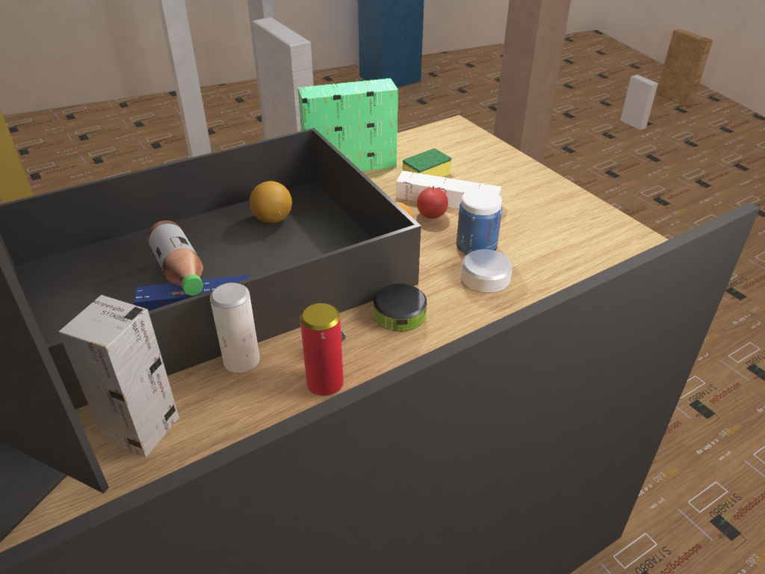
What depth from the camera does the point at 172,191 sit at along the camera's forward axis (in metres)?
1.248

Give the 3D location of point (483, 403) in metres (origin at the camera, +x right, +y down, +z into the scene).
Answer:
(0.141, 0.163, 0.929)

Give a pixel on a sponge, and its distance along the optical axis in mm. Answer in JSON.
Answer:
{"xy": [429, 164], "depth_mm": 1385}

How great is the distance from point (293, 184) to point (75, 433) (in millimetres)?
833

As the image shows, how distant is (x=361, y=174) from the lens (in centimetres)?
118.9

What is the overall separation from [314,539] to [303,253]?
0.512 m

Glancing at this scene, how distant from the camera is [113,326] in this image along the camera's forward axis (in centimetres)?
76.4

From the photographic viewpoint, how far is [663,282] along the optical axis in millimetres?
1035

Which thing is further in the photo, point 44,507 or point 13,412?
point 44,507

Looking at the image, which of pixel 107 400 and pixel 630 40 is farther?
pixel 630 40

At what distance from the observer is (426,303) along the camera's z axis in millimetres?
1051

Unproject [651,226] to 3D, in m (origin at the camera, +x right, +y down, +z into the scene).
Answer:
(1.127, -0.252, 2.800)

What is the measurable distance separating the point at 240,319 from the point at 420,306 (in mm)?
285

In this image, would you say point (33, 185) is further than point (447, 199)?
Yes

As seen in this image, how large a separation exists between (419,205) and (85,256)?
24.23 inches

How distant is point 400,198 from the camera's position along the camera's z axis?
4.431ft

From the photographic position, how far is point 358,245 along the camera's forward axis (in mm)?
1021

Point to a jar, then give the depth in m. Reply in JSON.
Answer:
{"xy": [479, 220], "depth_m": 1.144}

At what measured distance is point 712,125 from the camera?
353.9 centimetres
